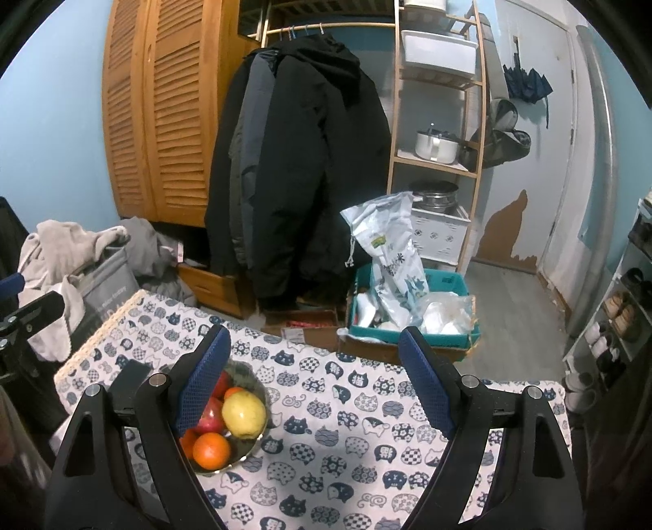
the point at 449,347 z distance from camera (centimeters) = 55.0
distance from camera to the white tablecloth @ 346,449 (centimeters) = 31.9
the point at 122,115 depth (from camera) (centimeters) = 68.9
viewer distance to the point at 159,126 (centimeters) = 68.2
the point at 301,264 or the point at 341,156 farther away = point at 301,264
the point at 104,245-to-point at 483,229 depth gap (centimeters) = 78.1
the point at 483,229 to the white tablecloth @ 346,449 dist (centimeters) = 161.3
